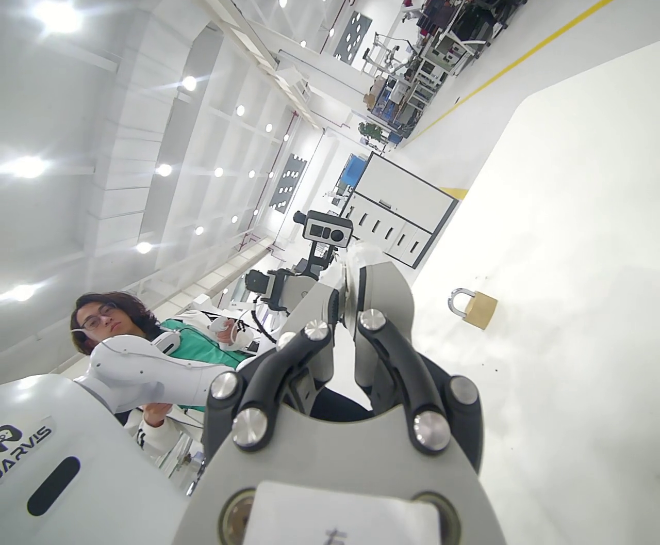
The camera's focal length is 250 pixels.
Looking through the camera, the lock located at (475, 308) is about thirty-three centimetres away.
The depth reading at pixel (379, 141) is five hundred eighty-seven centimetres.
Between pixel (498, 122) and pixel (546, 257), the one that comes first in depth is pixel (546, 257).
